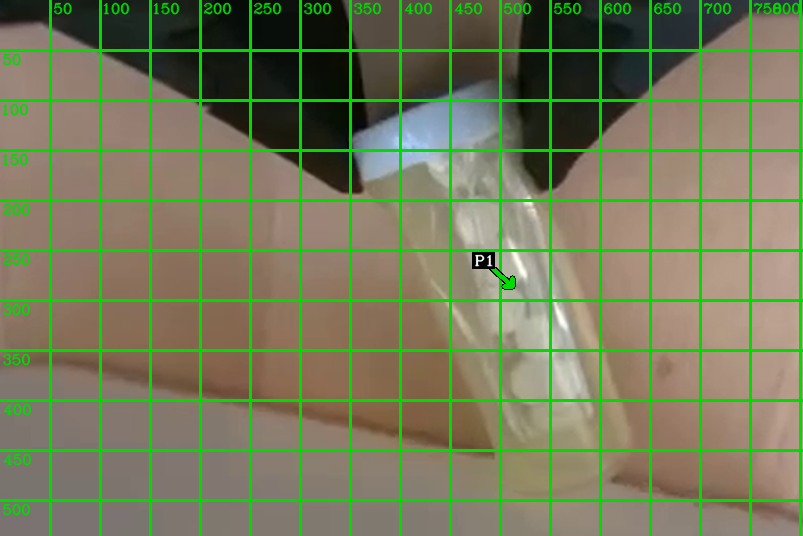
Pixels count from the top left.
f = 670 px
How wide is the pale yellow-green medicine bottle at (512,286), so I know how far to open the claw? approximately 2.4 cm
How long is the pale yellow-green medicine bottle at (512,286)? approximately 6.3 cm
